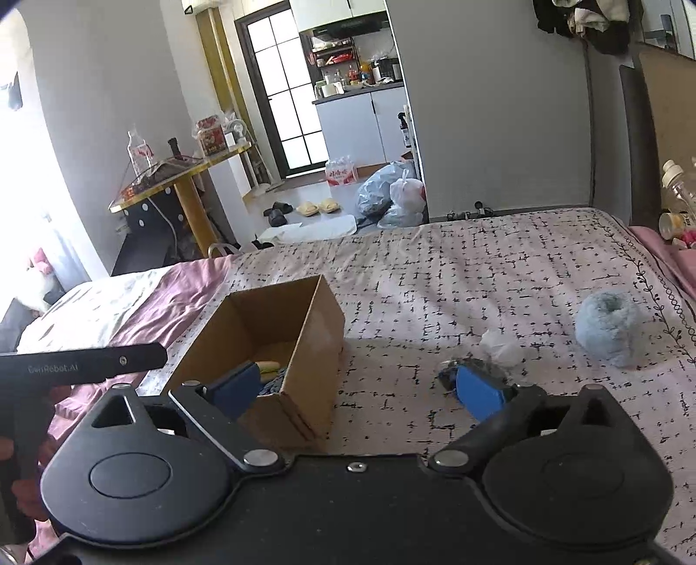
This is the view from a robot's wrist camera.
(1) What is the depth value of the patterned bedspread at (479, 278)?
Solution: 51.1 cm
(2) Kindly provide the distance between the patterned bedspread at (479, 278) and the spot at (452, 390).
Solution: 25.1 cm
(3) Give me the direct distance from the fluffy blue ball at (607, 328) to the spot at (607, 180).
Solution: 141.8 cm
(4) In terms of depth, which comes first from the camera: the fluffy blue ball at (607, 328) or the spot at (307, 200)?
Solution: the fluffy blue ball at (607, 328)
(5) Using depth, how far is the spot at (525, 245) from the spot at (307, 200)?
Solution: 227.6 cm
(6) I need to know: is the spot at (607, 180) over 48 cm from the camera?
Solution: yes
